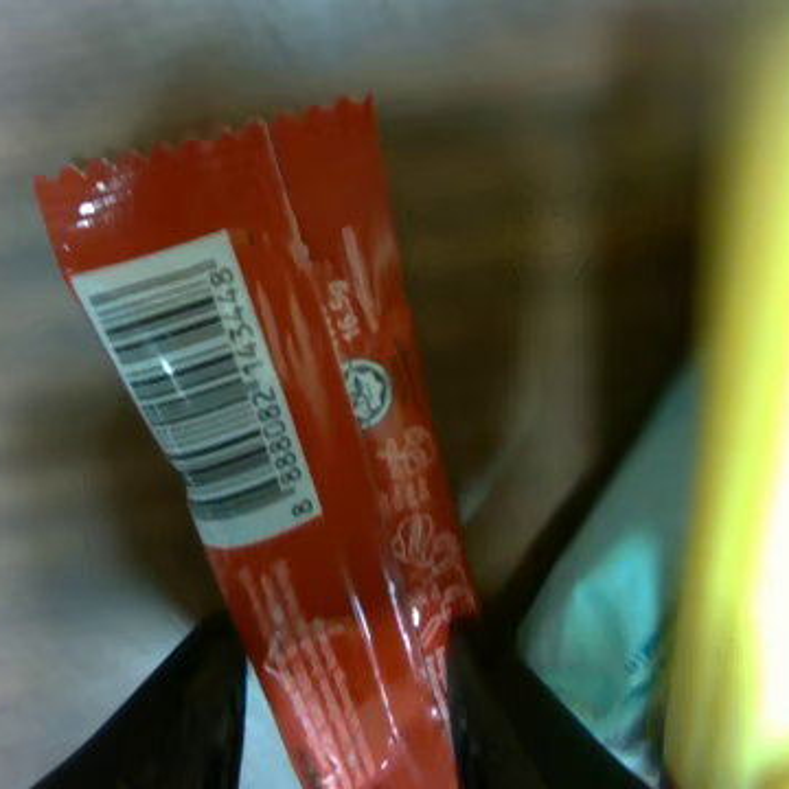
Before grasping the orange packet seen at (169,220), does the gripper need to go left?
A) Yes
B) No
A

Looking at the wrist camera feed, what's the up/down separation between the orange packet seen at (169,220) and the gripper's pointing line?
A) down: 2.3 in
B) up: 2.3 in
B

